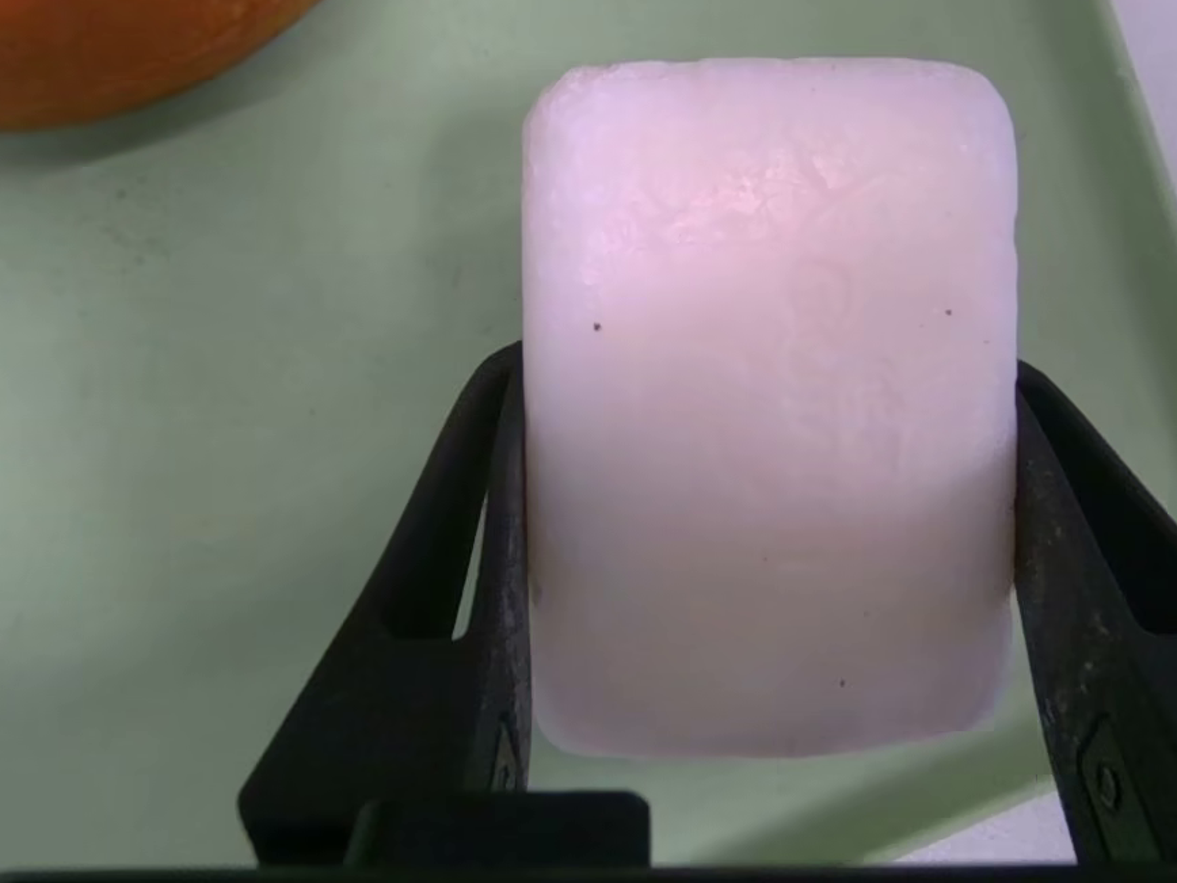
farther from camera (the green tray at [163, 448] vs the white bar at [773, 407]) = the green tray
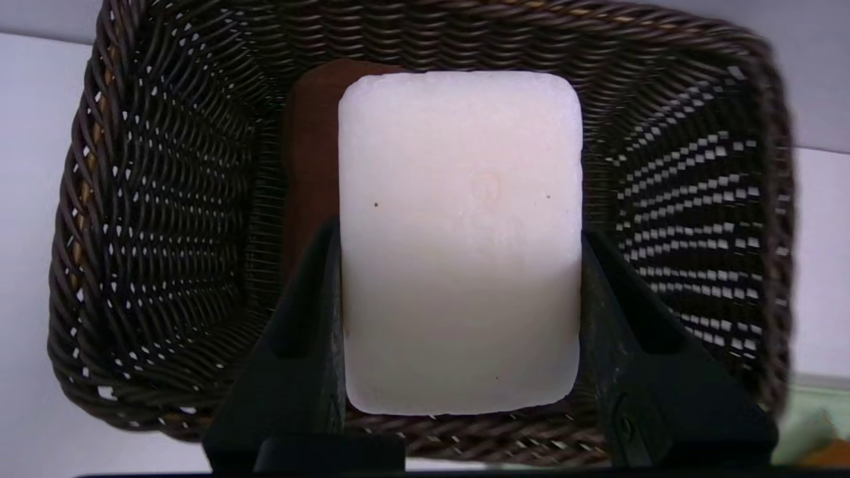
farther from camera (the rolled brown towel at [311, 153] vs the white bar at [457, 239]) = the rolled brown towel
